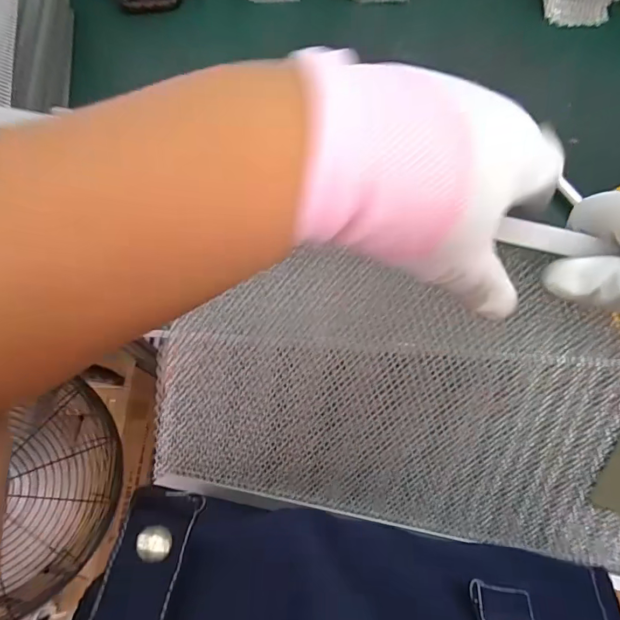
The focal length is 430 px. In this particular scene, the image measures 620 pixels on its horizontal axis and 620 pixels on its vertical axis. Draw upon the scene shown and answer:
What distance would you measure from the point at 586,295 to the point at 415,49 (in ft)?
1.56

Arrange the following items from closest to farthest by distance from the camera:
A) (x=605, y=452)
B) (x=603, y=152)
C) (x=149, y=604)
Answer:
(x=149, y=604), (x=605, y=452), (x=603, y=152)

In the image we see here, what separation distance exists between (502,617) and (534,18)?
65.0 centimetres

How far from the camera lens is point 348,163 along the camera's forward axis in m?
0.13

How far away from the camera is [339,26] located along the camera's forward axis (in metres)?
0.60

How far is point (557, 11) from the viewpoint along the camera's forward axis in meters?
0.56

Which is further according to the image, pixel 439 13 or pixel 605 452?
pixel 439 13

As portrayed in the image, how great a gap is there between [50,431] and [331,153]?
75.3 cm

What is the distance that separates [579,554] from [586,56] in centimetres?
55.6

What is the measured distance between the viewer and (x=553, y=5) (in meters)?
0.56

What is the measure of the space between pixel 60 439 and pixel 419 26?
80.8 cm

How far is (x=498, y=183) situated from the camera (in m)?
0.16

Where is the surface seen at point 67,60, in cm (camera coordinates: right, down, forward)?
(-30.6, -30.5, 56.0)

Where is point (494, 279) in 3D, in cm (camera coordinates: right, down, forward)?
(7.9, -1.1, 19.1)

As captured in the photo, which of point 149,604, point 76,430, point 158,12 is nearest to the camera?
point 149,604

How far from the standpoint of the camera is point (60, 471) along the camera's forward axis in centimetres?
68.8

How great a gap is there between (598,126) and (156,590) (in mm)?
637

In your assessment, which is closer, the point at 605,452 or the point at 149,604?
the point at 149,604

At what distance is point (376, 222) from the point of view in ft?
0.47

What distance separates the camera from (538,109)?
552mm

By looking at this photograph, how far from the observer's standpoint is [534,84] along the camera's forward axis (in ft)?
1.82

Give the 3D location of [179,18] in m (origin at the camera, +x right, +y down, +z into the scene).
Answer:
(-0.176, -0.380, 0.605)
